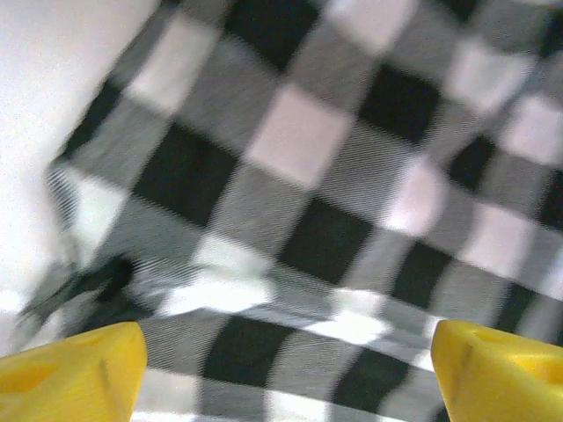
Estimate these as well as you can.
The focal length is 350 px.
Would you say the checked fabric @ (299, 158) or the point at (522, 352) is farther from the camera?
checked fabric @ (299, 158)
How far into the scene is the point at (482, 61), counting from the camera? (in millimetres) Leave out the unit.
203
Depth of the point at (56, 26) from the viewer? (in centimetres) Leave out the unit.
13.8
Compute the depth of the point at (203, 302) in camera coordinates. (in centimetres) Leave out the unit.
16.7
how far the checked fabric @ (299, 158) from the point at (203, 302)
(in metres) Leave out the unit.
0.084
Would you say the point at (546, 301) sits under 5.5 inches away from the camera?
No
